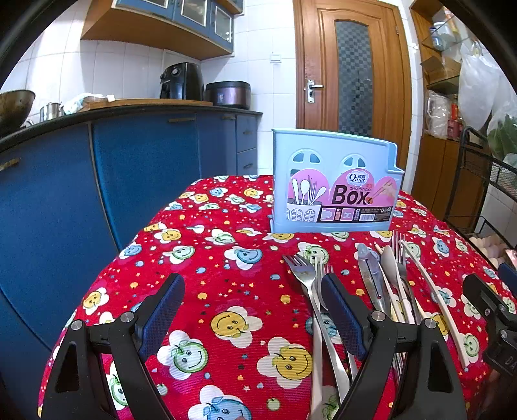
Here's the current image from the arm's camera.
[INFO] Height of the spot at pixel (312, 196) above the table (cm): 5
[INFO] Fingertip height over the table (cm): 4
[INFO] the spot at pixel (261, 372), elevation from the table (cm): 0
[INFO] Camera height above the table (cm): 14
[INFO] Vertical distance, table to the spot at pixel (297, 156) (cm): 10
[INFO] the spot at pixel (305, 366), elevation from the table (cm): 0
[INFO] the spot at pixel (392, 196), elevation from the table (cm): 6
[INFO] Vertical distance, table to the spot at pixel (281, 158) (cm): 10
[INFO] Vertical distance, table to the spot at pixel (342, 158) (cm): 10
